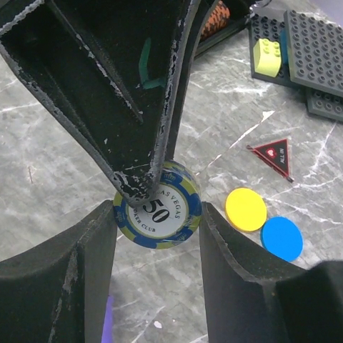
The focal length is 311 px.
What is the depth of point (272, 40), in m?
0.474
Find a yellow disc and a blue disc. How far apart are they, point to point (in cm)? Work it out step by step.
Yellow disc: pixel (245, 208), depth ≈ 34.8 cm
Blue disc: pixel (282, 238), depth ≈ 34.4 cm
Gap across the image ≈ 5.1 cm
Depth gap = 34.8 - 34.4 = 0.4 cm
Distance = sqrt(gap across the image^2 + depth gap^2) = sqrt(5.1^2 + 0.4^2) = 5.1 cm
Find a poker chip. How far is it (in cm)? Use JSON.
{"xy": [157, 214], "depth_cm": 13.8}
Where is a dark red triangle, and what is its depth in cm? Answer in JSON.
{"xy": [275, 154], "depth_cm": 39.4}
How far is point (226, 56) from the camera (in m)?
0.451
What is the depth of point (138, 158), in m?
0.120
